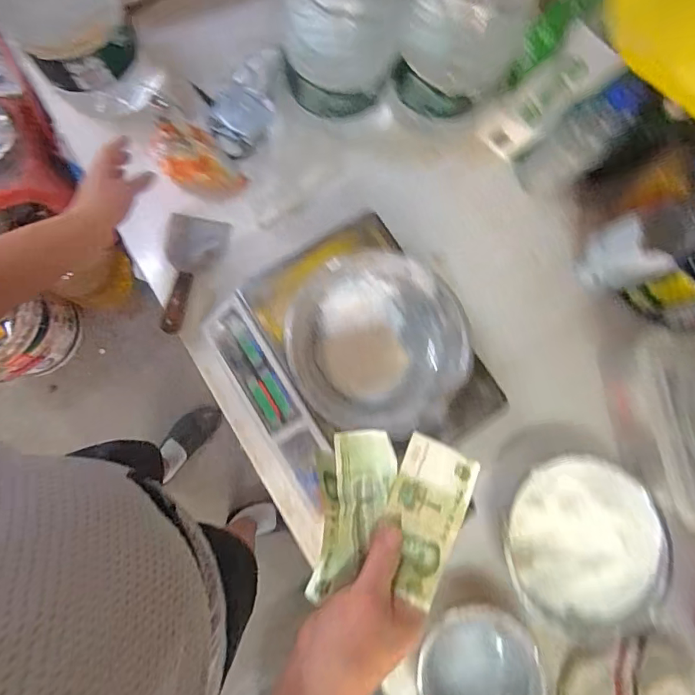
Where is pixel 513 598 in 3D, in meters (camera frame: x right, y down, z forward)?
(0.213, 0.318, 0.674)

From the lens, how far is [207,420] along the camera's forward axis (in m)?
1.49

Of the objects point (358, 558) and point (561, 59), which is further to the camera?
point (561, 59)

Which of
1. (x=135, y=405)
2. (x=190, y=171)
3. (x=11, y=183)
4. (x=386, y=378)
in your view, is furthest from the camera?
(x=135, y=405)

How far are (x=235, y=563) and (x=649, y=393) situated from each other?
0.72m

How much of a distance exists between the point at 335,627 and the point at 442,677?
0.44 meters

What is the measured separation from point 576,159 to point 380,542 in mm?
612

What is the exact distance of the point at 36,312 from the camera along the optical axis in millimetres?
1164

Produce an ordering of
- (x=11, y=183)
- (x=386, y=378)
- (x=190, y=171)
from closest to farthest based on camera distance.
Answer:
(x=386, y=378) < (x=190, y=171) < (x=11, y=183)

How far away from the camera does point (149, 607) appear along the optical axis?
331mm

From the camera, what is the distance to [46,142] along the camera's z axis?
45.93 inches

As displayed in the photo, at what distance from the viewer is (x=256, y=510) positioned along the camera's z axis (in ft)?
4.59

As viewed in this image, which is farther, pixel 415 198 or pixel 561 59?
pixel 415 198

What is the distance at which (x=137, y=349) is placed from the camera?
58.62 inches

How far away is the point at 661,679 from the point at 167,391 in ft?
4.25

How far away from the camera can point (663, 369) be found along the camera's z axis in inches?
26.05

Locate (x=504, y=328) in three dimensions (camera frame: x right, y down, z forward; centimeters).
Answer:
(25.8, -3.8, 79.5)

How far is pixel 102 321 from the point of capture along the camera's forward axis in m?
1.46

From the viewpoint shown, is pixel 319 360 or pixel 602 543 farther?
pixel 602 543

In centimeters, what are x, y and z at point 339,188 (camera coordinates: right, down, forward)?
(-1.5, -28.1, 78.7)

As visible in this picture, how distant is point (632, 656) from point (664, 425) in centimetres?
31.0

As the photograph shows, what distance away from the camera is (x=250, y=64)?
0.70 m

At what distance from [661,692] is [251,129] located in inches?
38.70
